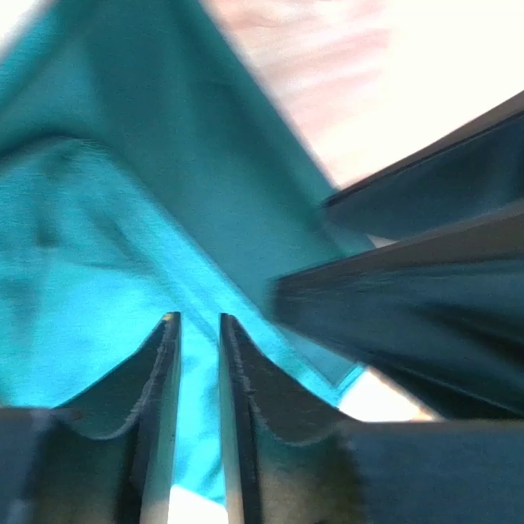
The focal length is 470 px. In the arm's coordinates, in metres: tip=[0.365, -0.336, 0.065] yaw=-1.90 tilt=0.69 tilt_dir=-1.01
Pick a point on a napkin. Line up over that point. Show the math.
Napkin: pixel (58, 251)
Where the gripper would land: (141, 271)
Gap right in the picture: about -0.032 m
Gap up in the picture: about 0.013 m
Picture right, in the arm's axes = (cos(yaw), sin(yaw)) = (cos(-1.90), sin(-1.90)) = (-0.323, -0.946)
Picture up, in the arm's axes = (-sin(yaw), cos(yaw)) = (0.946, -0.323)
Move = gap right * picture right + gap up * picture up = -0.032 * (-0.323, -0.946) + 0.013 * (0.946, -0.323) = (0.023, 0.026) m
New position = tip + move = (0.365, -0.336) + (0.023, 0.026) = (0.388, -0.310) m
Length of the move = sqrt(0.023^2 + 0.026^2) = 0.035 m
Lined up before the move (within 0.02 m)? 0.035 >= 0.02, so no
